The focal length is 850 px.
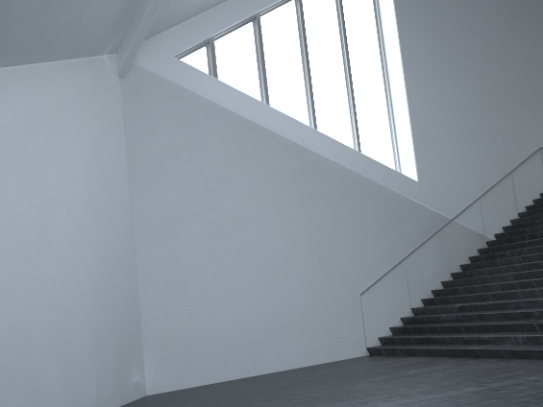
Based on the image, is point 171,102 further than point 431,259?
No

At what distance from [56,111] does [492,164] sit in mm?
12877

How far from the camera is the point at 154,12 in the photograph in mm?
14315

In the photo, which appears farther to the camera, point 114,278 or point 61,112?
point 114,278

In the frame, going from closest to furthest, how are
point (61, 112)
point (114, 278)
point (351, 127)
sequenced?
1. point (61, 112)
2. point (114, 278)
3. point (351, 127)

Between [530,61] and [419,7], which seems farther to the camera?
[530,61]

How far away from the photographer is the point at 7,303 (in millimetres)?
10110

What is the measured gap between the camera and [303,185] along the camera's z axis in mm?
17578

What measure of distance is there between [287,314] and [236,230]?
1969 millimetres

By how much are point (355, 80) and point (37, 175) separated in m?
10.3

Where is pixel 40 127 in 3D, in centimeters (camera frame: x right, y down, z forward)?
(-312, -104, 1163)

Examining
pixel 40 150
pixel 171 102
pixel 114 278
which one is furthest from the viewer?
pixel 171 102

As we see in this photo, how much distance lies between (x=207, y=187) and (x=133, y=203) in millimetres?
1614

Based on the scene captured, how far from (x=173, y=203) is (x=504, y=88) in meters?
11.1

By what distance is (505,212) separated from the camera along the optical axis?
2167 centimetres

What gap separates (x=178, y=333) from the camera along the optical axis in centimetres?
1521

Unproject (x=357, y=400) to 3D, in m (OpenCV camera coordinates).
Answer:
(1.06, 2.44, 10.63)

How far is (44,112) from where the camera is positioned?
38.7 feet

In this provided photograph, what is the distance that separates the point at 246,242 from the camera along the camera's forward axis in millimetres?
16445

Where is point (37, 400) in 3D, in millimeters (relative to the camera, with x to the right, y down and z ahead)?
(-2845, 2403, 10616)

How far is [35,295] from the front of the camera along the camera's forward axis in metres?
10.9

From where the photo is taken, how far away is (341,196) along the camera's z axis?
18.2 m

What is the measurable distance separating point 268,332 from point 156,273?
2681 mm
